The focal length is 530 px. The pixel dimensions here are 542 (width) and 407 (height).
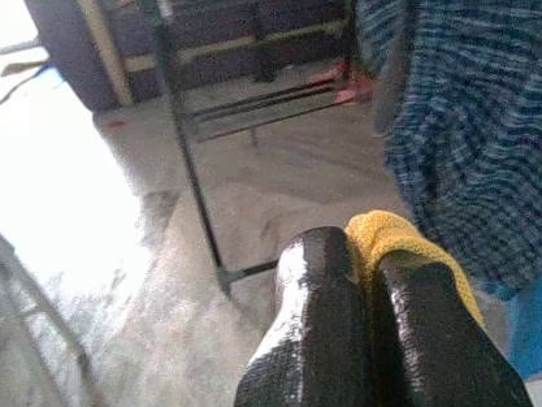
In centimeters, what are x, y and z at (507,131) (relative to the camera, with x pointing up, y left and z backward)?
(6.7, -22.1, -47.4)

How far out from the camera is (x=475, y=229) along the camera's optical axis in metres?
0.585

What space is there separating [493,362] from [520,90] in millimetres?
459

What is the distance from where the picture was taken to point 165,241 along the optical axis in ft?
4.275

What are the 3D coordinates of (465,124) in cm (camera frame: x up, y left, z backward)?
(8.1, -19.7, -51.9)

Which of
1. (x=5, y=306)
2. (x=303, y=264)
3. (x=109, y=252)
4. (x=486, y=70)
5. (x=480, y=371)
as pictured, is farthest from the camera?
(x=109, y=252)

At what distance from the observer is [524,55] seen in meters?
0.441

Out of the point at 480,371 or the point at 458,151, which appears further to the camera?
the point at 458,151

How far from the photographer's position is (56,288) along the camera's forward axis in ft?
4.040

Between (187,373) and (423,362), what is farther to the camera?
(187,373)

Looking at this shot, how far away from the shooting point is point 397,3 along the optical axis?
1.837 ft

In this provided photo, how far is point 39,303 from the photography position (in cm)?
90.6

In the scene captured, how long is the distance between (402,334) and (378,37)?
1.989 feet

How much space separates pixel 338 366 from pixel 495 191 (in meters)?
0.521

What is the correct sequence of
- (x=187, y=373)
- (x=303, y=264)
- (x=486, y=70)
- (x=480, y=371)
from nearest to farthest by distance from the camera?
1. (x=480, y=371)
2. (x=303, y=264)
3. (x=486, y=70)
4. (x=187, y=373)

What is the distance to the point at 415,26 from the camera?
0.532 metres

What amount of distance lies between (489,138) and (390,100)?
0.139 m

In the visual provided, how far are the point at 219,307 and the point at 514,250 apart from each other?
682mm

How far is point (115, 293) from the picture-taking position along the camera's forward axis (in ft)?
3.888

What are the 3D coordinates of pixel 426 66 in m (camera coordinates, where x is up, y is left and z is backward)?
(0.137, -0.157, -0.522)

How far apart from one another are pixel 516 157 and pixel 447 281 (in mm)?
469

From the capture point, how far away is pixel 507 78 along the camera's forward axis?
0.462m

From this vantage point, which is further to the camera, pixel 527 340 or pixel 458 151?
pixel 527 340
